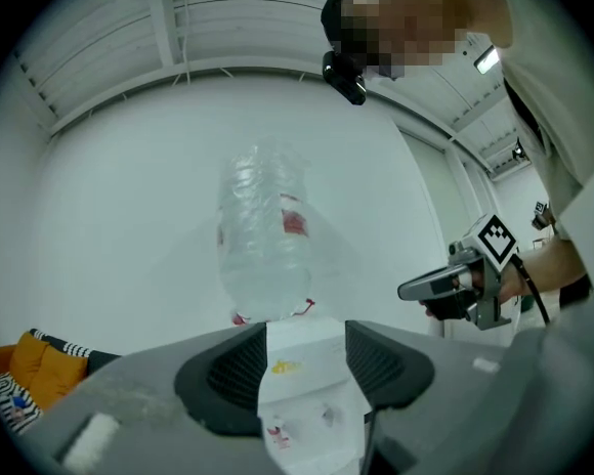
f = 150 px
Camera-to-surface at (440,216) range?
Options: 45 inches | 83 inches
45 inches

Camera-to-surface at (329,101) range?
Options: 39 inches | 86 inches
39 inches

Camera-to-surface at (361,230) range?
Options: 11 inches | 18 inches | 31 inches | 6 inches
31 inches

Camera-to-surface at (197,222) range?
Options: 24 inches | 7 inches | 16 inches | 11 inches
24 inches

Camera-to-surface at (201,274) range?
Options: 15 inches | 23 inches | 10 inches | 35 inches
23 inches

